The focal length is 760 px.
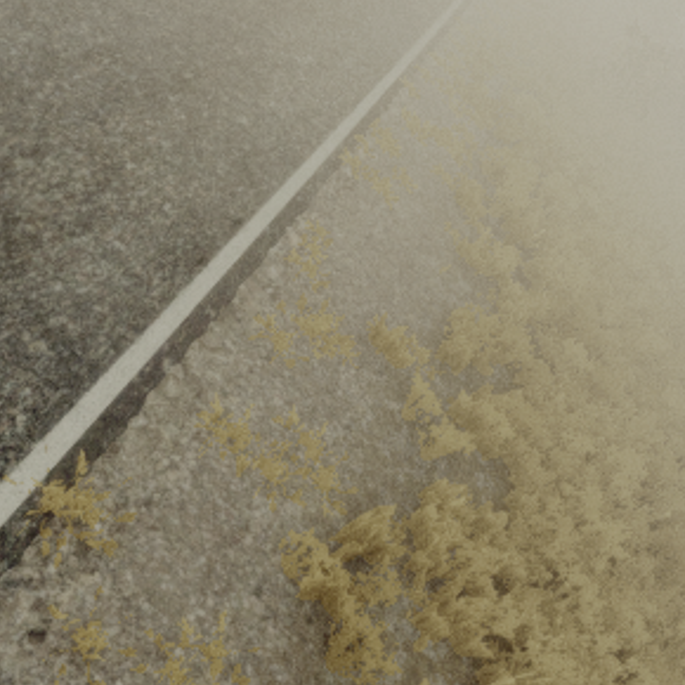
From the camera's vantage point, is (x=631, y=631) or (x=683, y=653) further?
(x=683, y=653)

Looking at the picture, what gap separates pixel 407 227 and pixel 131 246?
15.4 ft

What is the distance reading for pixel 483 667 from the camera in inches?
253

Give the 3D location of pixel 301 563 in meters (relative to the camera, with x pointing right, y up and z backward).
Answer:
(-0.28, -1.62, -5.68)

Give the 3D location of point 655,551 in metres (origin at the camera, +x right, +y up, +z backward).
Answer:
(4.08, -2.71, -9.56)

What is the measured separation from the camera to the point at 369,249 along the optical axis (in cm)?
939

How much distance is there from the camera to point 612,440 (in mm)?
10218

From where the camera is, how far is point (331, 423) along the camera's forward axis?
707 centimetres

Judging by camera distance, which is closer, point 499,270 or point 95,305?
point 95,305

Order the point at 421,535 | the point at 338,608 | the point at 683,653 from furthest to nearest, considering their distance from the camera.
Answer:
1. the point at 683,653
2. the point at 421,535
3. the point at 338,608

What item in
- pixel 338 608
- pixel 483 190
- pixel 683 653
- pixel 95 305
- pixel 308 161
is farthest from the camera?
pixel 483 190

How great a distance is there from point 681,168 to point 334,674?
23.1 metres

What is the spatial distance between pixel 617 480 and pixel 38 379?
263 inches

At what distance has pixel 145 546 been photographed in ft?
17.3

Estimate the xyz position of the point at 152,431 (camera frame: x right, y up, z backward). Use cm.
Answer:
(-138, -65, -582)

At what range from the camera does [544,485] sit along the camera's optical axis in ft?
29.3

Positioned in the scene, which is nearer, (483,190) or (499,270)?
(499,270)

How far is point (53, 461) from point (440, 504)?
3.54 metres

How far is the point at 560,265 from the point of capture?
12.6m

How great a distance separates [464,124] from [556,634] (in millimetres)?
9820

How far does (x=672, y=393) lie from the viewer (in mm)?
11633

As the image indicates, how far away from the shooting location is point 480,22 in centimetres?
2048

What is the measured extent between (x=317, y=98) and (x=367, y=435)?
551 cm
